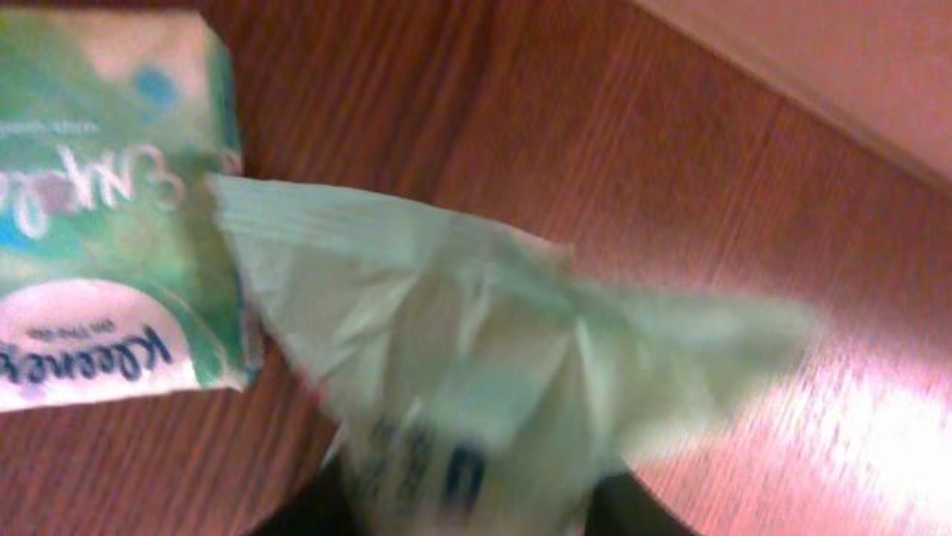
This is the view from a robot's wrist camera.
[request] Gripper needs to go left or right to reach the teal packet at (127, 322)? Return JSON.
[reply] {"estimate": "left"}
